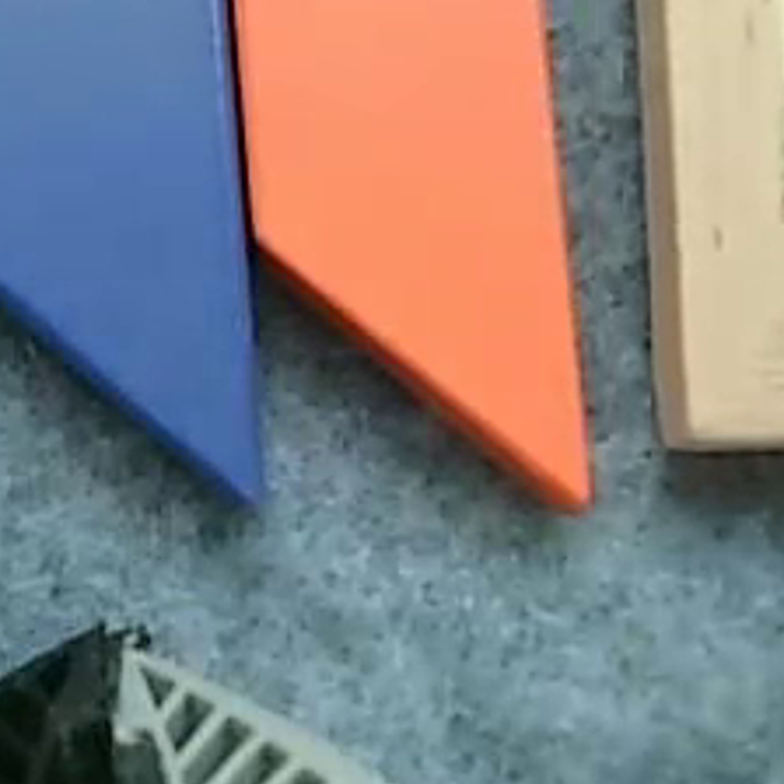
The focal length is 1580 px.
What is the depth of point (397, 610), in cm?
13.2
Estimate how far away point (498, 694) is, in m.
0.131
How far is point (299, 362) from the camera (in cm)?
13.5
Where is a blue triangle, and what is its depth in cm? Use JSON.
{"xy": [50, 131], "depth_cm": 12.7}
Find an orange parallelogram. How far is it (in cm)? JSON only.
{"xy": [393, 64], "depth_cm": 12.8}
